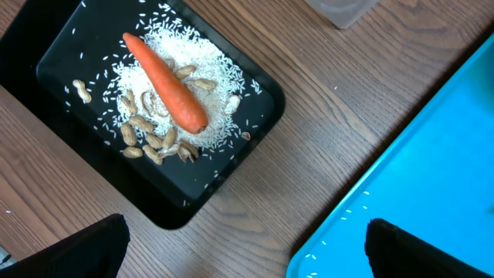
Which of the gripper's sides, right or left, faces the carrot from the wrist camera's view?
=> left
Suppose the black tray at (x=42, y=64) gets nudged to the left in the picture; would it end up more centred?
=> no
Suppose the black tray at (x=42, y=64) gets nudged to the left in the picture; would it end up more centred?
=> no
